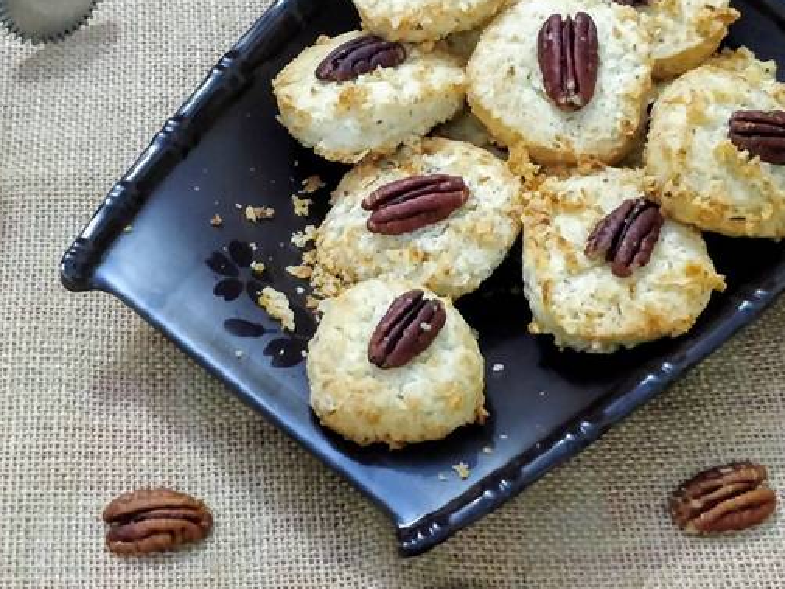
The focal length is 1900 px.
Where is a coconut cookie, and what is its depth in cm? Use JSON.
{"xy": [420, 219], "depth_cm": 51.4}
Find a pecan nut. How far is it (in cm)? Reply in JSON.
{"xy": [723, 499], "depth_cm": 52.4}
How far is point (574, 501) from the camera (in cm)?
53.0
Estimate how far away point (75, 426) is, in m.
0.544
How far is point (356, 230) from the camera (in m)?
0.523
